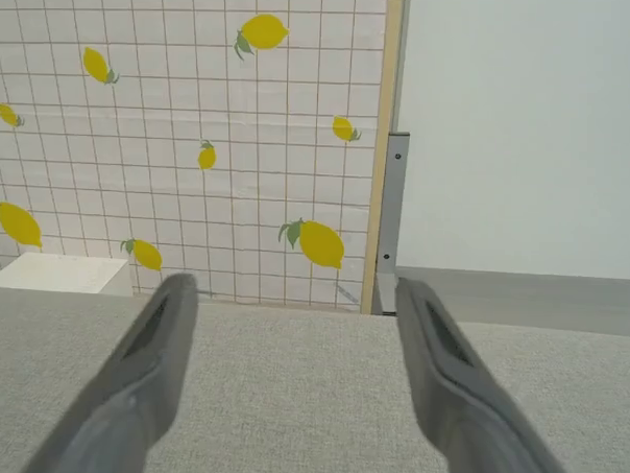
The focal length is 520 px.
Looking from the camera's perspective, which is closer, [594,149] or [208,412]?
[208,412]

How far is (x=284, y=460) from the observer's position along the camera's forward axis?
0.277m

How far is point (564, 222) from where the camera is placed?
106.4cm

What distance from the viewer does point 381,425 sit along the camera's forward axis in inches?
12.17

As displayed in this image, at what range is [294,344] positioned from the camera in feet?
1.269

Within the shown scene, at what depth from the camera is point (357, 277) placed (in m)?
0.952

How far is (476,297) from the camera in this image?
1138 mm

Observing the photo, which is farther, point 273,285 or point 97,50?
point 273,285

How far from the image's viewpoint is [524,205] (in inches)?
41.57

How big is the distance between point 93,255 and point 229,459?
0.813 meters

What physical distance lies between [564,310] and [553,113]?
421 millimetres

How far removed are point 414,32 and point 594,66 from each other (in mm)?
320

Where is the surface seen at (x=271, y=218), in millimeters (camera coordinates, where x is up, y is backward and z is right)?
(30, -920, -77)

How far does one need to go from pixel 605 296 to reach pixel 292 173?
0.730 meters

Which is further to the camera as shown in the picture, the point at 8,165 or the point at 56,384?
the point at 8,165

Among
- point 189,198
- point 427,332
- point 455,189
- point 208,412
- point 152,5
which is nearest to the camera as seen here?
point 427,332

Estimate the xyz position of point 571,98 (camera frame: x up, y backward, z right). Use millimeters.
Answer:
(249, -968, 463)

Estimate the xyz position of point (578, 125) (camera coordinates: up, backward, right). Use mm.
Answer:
(203, -985, 485)

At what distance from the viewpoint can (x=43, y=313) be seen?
410 mm

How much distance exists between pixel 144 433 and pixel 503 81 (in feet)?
3.311

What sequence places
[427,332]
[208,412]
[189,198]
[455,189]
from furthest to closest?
[455,189], [189,198], [208,412], [427,332]

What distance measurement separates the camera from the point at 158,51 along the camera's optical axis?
82.2 cm

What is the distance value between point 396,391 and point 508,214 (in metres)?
0.812
